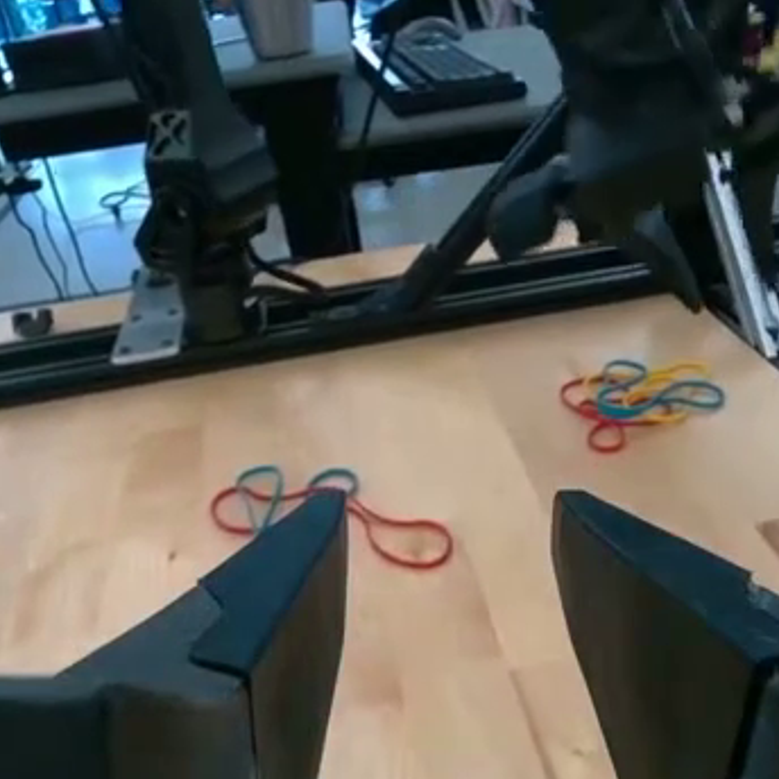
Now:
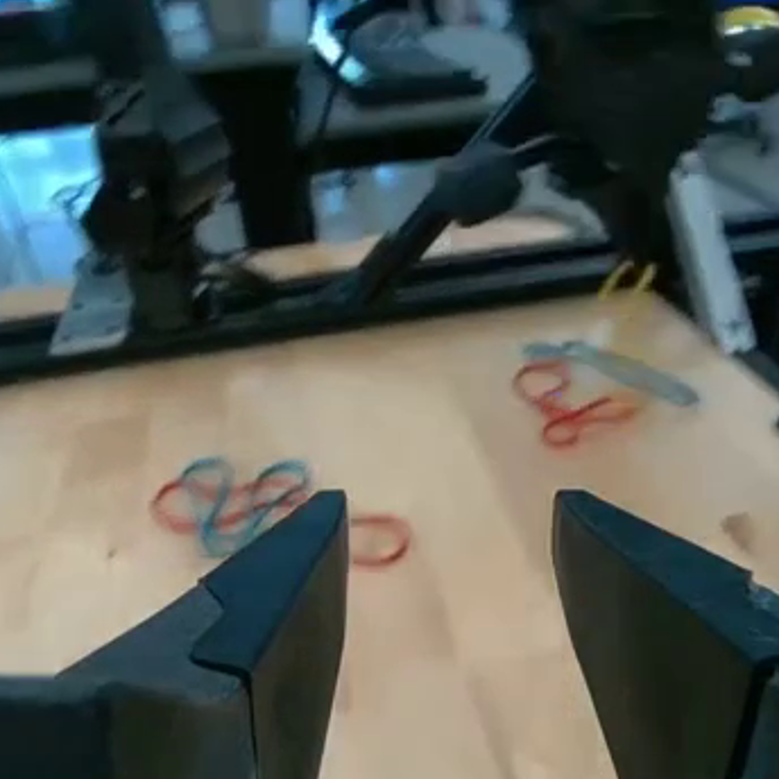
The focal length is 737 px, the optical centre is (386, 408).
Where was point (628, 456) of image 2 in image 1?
[667, 462]
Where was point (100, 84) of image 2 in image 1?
[149, 111]
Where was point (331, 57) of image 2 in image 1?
[374, 59]
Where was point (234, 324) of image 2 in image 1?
[283, 335]
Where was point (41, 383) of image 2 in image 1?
[104, 394]
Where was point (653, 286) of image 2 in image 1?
[692, 290]
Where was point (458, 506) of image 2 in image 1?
[501, 511]
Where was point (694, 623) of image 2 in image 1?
on the gripper
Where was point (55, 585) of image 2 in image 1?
[123, 586]
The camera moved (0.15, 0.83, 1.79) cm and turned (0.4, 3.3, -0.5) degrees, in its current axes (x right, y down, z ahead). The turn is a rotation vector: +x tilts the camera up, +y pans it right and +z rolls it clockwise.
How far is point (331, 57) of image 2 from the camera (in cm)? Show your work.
Match in image 1: (374, 59)
Lens distortion: small
With the camera's turn undone = (374, 59) rotated by (-0.4, -3.3, 0.5) degrees = (335, 64)
Parallax in y = 64 − 57 = 7 px, too small to triangulate
Depth by eye ≈ 89.4 cm
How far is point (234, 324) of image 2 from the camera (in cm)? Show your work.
Match in image 1: (283, 335)
Lens distortion: small
With the camera's turn undone = (283, 335) rotated by (-0.4, -3.3, 0.5) degrees = (240, 338)
Parallax in y = 338 − 324 = 14 px
Pixels from centre = 338 − 408 = -70 px
Depth = (focal length × move down − pixels from centre × move ahead) / parallax = (737 × 0.83 − (-70) × 1.79) / 14 = (611.71 − (-125.3)) / 14 = 737.01 / 14 = 52.6 cm
